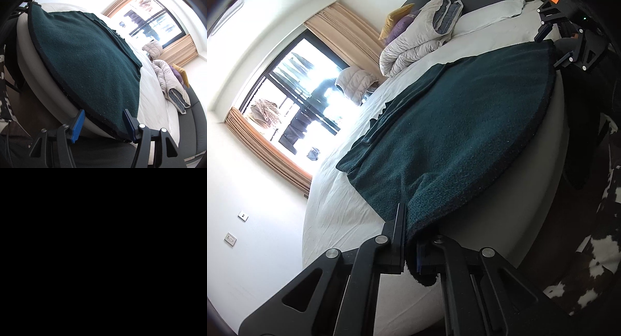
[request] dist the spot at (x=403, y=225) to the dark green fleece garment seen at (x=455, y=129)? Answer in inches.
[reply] 6.5
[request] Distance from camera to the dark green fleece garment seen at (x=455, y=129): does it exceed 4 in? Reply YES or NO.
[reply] YES
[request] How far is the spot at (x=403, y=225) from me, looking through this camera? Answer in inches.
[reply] 3.8
